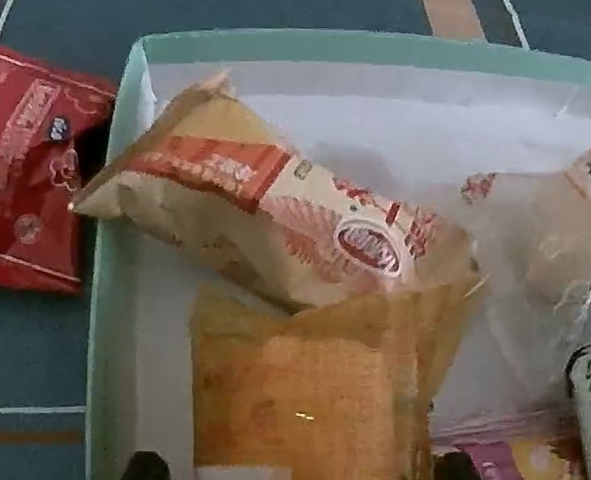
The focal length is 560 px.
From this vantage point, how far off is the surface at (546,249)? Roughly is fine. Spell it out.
Fourteen centimetres

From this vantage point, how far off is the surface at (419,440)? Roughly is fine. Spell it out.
Ten centimetres

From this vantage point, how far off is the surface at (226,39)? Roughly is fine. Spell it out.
Eighteen centimetres

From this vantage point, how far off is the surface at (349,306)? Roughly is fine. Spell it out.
Eleven centimetres

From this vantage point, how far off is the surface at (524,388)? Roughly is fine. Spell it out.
Fourteen centimetres

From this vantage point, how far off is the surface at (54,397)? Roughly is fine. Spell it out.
Fifteen centimetres

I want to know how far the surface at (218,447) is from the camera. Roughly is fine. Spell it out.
Nine centimetres

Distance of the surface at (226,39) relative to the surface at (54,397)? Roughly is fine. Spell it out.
Thirteen centimetres

